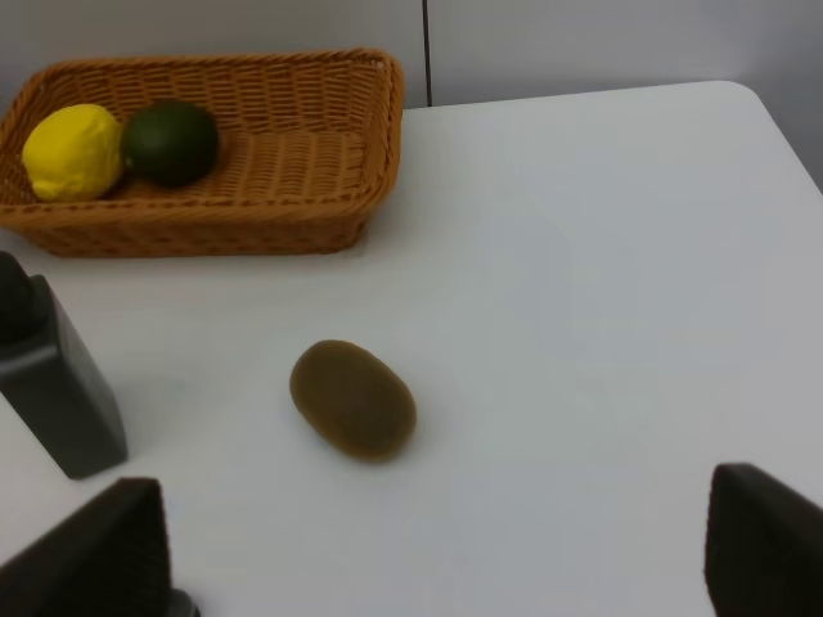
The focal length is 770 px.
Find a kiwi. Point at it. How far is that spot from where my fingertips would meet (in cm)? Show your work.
Where the fingertips would meet: at (438, 512), depth ≈ 12.0 cm
Kiwi: at (352, 399), depth ≈ 42.5 cm
Forward = object depth − fingertip depth = 42.5 − 12.0 = 30.5 cm
Right of the fingertips ≈ -3.5 cm
Down from the fingertips ≈ 1.6 cm
Distance = √(forward² + right² + down²) = √(30.5² + (-3.5)² + 1.6²) = 30.7 cm
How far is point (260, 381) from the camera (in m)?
0.488
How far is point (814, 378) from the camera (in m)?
0.461
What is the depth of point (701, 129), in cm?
64.4
